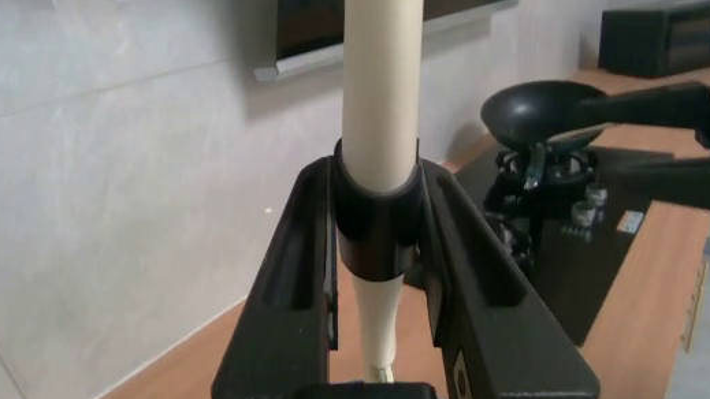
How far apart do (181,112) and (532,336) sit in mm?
617

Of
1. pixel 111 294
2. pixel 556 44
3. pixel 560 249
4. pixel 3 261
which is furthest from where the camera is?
pixel 556 44

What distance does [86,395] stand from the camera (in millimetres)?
581

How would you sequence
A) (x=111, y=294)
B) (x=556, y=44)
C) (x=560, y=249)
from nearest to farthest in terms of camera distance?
(x=111, y=294) → (x=560, y=249) → (x=556, y=44)

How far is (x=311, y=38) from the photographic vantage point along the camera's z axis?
0.640 metres

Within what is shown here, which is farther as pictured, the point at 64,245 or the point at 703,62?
the point at 703,62

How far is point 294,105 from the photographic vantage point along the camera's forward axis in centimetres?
75.6

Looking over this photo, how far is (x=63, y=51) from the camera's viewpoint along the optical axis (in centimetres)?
48.6

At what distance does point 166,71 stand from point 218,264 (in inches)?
11.88

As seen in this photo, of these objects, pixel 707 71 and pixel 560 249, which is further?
pixel 707 71

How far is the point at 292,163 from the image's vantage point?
0.774 meters

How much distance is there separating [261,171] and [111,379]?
1.221 feet

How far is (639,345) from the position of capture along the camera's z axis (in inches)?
22.54

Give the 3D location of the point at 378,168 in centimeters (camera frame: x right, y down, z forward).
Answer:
(0.5, -0.7, 9.6)

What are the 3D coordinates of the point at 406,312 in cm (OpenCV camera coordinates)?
(7.7, 16.7, 66.1)

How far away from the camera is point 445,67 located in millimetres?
1100

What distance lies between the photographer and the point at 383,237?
10.4cm

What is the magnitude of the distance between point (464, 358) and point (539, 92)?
125.0 cm

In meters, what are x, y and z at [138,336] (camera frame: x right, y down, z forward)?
(-0.309, 0.196, 0.622)

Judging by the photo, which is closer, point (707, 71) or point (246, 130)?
point (246, 130)

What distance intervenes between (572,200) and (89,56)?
2.730 ft

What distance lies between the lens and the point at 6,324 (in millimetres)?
493

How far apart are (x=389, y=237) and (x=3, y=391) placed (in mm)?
623
